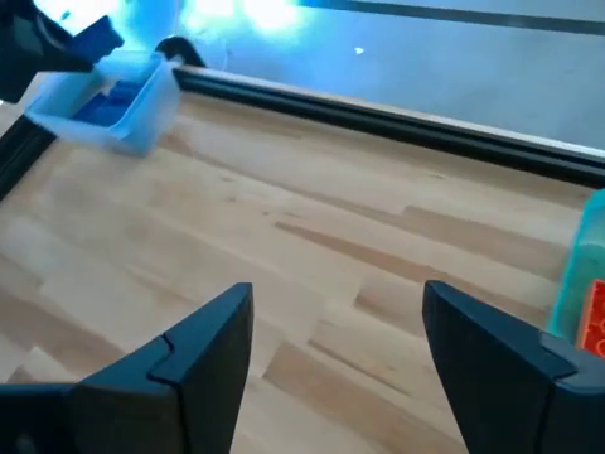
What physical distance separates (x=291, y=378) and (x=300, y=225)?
150 mm

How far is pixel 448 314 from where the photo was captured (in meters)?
0.090

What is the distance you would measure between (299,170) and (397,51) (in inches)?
62.12

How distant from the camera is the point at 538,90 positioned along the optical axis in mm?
1507

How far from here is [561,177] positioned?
374mm

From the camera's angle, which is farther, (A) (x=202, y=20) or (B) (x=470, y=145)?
(A) (x=202, y=20)

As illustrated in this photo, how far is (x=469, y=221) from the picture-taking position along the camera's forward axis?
37.6 centimetres

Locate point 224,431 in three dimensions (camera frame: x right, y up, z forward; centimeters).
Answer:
(-1.6, -4.2, 8.3)

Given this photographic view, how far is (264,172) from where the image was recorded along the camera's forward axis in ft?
1.529

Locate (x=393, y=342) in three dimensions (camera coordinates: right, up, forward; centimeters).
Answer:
(7.7, -9.7, 34.2)

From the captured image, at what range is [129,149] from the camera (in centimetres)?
51.6

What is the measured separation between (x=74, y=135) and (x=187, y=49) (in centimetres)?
19.9

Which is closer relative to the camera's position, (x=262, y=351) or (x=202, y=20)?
(x=262, y=351)

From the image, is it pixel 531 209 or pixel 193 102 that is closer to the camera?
pixel 531 209

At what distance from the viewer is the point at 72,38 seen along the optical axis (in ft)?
1.436

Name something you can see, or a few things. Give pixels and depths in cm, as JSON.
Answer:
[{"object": "teal bin", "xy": [601, 240], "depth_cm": 33.4}]

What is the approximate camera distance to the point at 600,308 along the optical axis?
293 mm

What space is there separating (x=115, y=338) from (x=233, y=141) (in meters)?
0.257
